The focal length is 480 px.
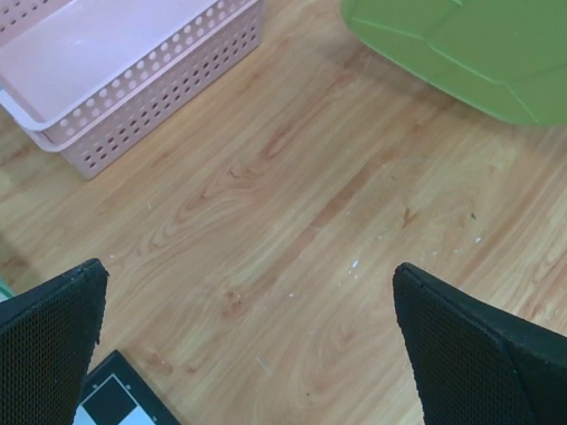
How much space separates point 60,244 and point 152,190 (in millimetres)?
109

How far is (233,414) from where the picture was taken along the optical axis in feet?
1.38

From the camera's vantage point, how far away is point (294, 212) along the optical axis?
0.50 meters

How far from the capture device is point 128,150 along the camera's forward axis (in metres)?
0.53

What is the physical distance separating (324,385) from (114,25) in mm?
462

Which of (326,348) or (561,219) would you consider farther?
(561,219)

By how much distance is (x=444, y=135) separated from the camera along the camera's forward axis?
1.774 ft

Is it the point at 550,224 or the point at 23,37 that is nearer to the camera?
the point at 550,224

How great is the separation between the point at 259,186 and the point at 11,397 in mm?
426

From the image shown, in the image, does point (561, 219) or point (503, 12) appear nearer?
point (503, 12)

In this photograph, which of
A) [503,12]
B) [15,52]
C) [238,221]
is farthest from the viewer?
[15,52]

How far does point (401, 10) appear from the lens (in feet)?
1.31

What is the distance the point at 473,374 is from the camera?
10.0 cm

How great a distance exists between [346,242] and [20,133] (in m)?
0.39

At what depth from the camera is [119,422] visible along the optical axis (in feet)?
1.29

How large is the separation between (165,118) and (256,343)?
10.58 inches

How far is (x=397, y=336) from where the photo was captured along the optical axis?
45.1 cm

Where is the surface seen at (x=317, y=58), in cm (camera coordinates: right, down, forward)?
(4.0, -18.5, 58.2)

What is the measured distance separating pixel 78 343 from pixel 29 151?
472 millimetres

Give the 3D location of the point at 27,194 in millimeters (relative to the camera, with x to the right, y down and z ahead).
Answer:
(-277, -19, 500)

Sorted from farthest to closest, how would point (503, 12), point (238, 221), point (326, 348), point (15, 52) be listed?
1. point (15, 52)
2. point (238, 221)
3. point (326, 348)
4. point (503, 12)

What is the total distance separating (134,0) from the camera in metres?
0.57

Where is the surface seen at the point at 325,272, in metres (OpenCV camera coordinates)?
(0.040, 0.059, 0.474)
